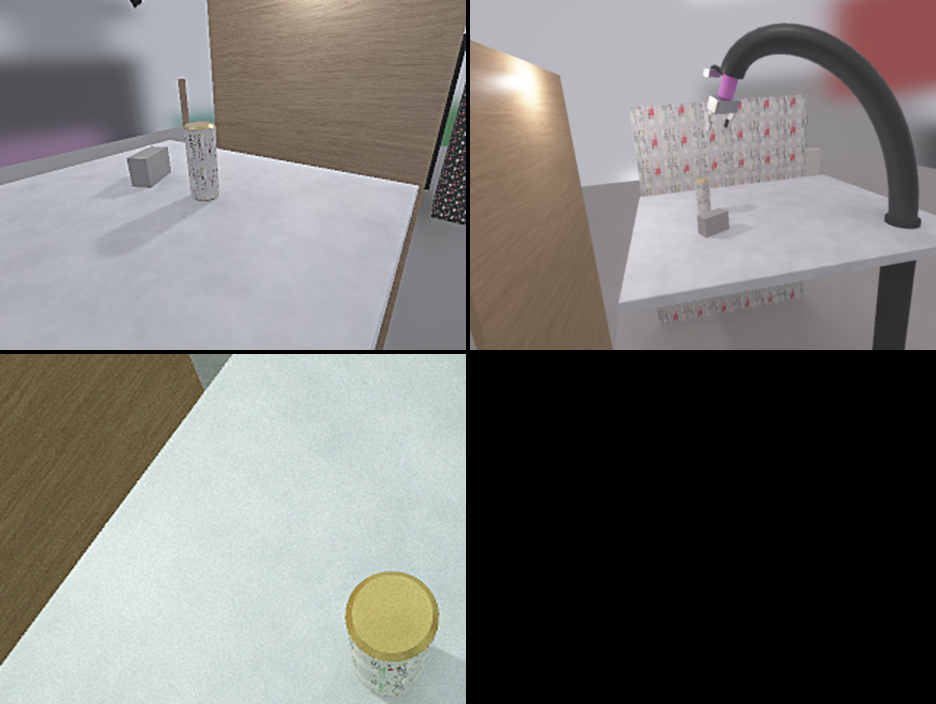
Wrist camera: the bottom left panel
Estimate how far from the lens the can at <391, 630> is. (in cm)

about 33.3 cm

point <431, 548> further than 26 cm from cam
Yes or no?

yes

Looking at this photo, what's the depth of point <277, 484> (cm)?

about 53.6 cm

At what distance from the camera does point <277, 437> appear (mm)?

about 554 mm

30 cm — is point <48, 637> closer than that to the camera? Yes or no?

no

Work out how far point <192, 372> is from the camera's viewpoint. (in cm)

about 103.5 cm

